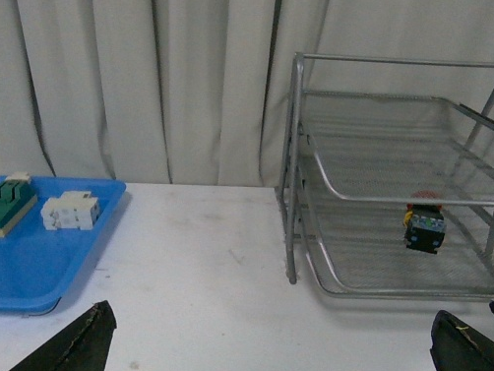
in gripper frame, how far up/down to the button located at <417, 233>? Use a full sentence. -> The TCP, moving up or down in the gripper's own frame to center on the button located at <417, 233>, needs to go 5.8 inches down.
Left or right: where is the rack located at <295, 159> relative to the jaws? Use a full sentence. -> Measured against the claw, the rack located at <295, 159> lies right.
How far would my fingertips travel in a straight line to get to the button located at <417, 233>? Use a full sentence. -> Right now, the button located at <417, 233> is 14.6 inches from the gripper tips.
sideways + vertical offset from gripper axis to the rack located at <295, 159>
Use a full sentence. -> Aligning the claw with the rack located at <295, 159> in the gripper's own frame takes 3.0 inches right and 4.6 inches down.
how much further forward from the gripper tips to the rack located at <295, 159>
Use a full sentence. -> Along the gripper's pointing direction, the rack located at <295, 159> lies ahead of the fingertips by 16.3 inches.
